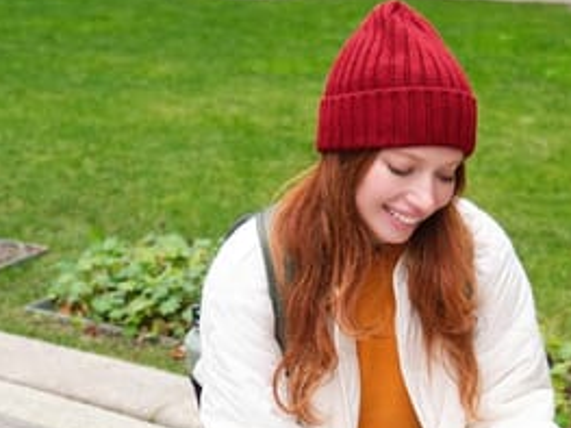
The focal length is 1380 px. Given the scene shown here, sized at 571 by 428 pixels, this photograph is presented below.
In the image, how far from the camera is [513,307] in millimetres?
2812

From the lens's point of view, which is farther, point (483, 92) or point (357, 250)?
point (483, 92)

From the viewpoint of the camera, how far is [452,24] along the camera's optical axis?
1569cm

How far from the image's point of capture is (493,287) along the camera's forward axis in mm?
2787

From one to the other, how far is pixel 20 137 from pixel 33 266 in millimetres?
3014

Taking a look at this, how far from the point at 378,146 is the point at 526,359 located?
600 mm

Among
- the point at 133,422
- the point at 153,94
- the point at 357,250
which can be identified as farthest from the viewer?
the point at 153,94

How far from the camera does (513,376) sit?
2.79 meters

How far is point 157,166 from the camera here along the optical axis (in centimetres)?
875

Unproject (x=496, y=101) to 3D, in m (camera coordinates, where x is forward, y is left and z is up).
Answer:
(11.19, -1.72, 0.92)

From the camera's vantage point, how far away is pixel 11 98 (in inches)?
431

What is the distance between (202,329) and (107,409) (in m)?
1.98

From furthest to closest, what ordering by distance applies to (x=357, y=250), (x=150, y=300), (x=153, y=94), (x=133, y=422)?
(x=153, y=94), (x=150, y=300), (x=133, y=422), (x=357, y=250)

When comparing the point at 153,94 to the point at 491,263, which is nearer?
the point at 491,263

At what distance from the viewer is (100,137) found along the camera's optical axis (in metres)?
9.58

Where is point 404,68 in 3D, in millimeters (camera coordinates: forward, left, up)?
(2493, -216, 262)

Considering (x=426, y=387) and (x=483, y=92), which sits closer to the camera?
(x=426, y=387)

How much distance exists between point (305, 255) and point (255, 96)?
28.3ft

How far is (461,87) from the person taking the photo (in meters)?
2.55

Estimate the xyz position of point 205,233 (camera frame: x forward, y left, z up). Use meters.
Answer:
(7.23, 0.42, -0.10)

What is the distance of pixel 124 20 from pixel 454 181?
44.2 feet

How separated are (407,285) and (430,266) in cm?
6

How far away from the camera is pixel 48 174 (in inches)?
334
